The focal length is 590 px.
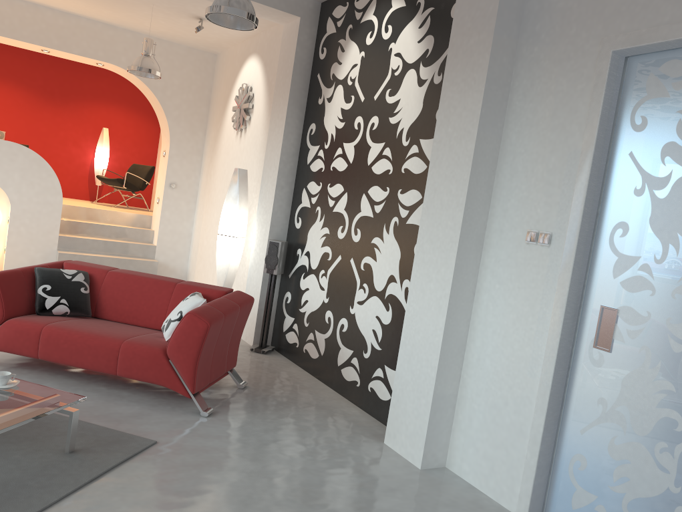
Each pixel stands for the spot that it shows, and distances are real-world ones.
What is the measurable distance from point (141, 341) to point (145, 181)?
265 inches

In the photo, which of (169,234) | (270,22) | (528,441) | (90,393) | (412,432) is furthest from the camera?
(169,234)

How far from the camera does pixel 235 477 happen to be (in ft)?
10.3

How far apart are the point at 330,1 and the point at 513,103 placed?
9.51ft

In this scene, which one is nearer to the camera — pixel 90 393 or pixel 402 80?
pixel 90 393

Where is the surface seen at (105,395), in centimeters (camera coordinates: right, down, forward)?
(-160, 95, 404)

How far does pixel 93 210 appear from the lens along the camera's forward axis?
28.3ft

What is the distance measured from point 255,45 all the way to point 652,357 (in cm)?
610

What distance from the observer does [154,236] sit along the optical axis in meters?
8.81

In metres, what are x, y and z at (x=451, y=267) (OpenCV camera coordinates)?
(0.66, 0.07, 3.55)

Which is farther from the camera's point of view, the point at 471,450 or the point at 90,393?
the point at 90,393

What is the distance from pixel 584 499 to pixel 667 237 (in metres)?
1.36

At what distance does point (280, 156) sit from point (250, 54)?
2283 millimetres

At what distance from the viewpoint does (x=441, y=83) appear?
13.5 feet

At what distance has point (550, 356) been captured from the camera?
10.1 ft

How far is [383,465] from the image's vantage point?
11.8 feet

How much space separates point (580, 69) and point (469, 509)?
7.95ft

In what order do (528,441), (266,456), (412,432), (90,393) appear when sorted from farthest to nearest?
(90,393), (412,432), (266,456), (528,441)

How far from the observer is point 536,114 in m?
3.36

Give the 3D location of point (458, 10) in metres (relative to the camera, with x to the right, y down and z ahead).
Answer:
(0.74, -1.54, 3.73)

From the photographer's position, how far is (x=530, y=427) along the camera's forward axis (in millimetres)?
3186

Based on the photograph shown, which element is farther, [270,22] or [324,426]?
[270,22]

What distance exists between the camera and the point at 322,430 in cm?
401
